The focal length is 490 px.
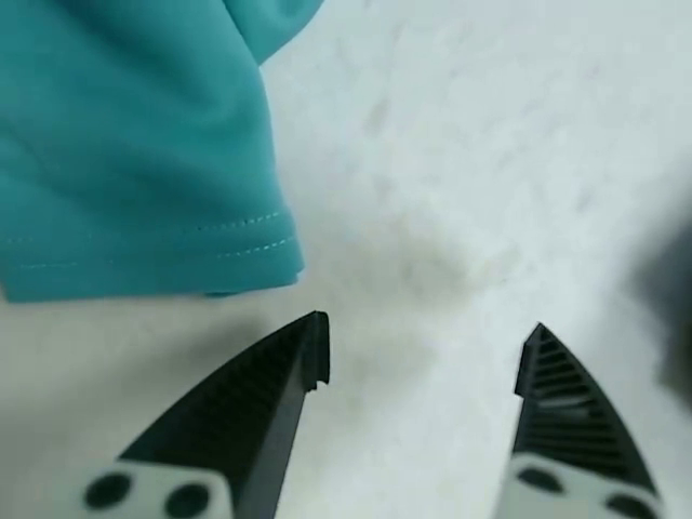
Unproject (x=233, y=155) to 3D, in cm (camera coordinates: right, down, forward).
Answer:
(-2.9, -2.7, 13.5)

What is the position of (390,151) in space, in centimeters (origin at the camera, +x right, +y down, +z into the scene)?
(1.5, -3.0, 14.5)

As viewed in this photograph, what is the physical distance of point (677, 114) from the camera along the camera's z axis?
15.8 centimetres

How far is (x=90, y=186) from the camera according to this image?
132 mm

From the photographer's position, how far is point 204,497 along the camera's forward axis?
0.072 m

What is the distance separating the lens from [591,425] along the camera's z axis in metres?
0.088

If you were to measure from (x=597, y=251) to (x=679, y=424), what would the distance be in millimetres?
60

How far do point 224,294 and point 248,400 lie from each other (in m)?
0.047

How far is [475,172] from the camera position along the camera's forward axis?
148mm

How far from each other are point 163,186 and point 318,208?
4.3 centimetres

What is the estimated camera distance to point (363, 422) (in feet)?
0.462

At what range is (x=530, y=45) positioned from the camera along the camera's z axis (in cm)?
15.3

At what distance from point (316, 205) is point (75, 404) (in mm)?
84

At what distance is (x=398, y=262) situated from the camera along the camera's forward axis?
0.144m

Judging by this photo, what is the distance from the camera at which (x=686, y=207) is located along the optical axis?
15.7cm

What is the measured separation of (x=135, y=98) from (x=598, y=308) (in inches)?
5.81

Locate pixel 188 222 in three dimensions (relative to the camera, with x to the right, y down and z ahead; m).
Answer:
(-0.042, -0.008, 0.136)
